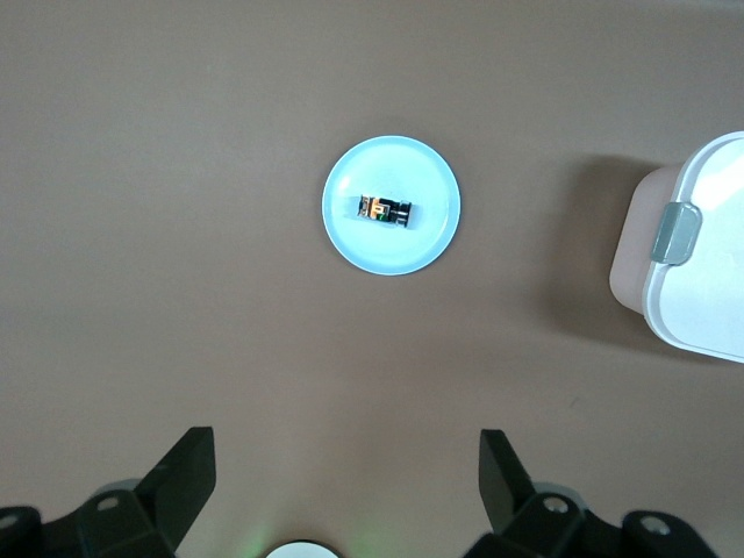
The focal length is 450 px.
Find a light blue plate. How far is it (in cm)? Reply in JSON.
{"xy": [393, 167], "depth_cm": 61.2}
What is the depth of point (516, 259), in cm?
63.5
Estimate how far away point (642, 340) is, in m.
0.65
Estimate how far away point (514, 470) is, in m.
0.12
